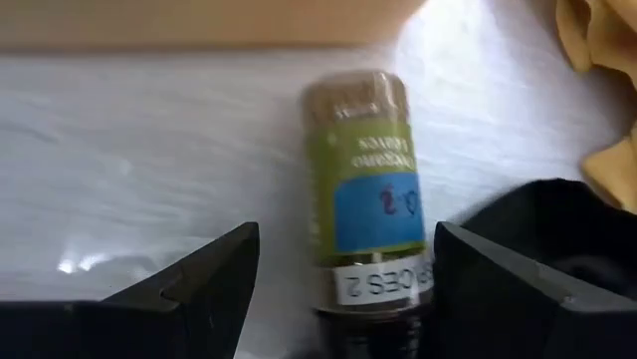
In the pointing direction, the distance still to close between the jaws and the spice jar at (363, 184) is 0.7 centimetres.
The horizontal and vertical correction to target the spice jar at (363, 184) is 0.5 centimetres right and 1.7 centimetres up.
